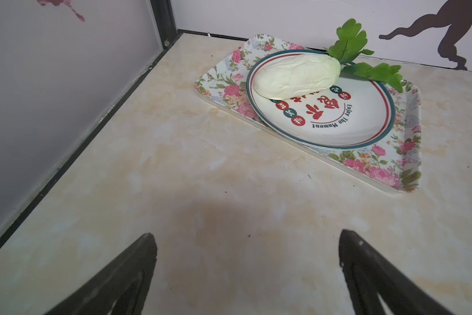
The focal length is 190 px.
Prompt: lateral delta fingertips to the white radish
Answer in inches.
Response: right 2.5

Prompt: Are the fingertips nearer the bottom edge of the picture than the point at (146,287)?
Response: no

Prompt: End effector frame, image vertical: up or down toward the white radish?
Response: up

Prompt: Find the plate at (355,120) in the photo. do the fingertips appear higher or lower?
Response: lower

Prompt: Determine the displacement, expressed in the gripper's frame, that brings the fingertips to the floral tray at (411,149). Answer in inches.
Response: right 7.8, down 1.2, forward 5.3

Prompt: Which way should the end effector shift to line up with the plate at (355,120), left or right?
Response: right

